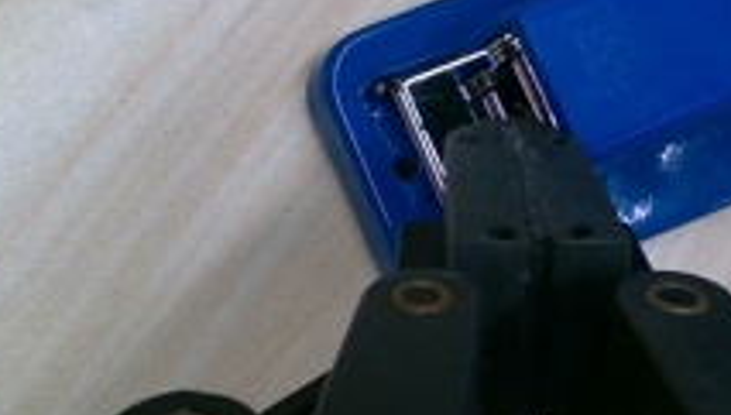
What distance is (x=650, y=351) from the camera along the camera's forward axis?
6.5 centimetres

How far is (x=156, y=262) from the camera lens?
0.391ft

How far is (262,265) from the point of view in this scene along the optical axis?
0.121 metres

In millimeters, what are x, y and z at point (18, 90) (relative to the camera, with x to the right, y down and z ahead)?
(-53, -18, 121)

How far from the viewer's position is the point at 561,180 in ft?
0.290

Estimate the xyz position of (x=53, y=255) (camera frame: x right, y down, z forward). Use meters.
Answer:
(-0.046, 0.007, 0.117)

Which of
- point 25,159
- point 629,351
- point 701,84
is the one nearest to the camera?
point 629,351

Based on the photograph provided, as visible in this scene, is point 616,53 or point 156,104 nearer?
point 616,53

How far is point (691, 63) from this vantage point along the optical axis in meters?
0.090

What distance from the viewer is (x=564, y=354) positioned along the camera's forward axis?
0.079m

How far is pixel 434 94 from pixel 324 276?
0.036 meters

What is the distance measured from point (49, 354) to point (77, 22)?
0.052 m

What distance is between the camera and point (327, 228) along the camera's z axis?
0.406 feet

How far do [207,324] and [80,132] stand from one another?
0.036m

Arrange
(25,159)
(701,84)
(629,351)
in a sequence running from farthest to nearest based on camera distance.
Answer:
(25,159) > (701,84) > (629,351)

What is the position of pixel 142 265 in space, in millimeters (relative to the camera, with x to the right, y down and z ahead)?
(-34, 9, 119)

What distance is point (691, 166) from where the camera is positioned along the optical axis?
0.386 feet

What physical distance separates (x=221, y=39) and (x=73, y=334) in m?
0.051

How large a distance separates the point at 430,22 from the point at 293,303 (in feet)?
0.161

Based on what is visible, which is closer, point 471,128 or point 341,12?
point 471,128

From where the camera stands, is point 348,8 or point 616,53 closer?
point 616,53

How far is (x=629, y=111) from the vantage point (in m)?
0.092
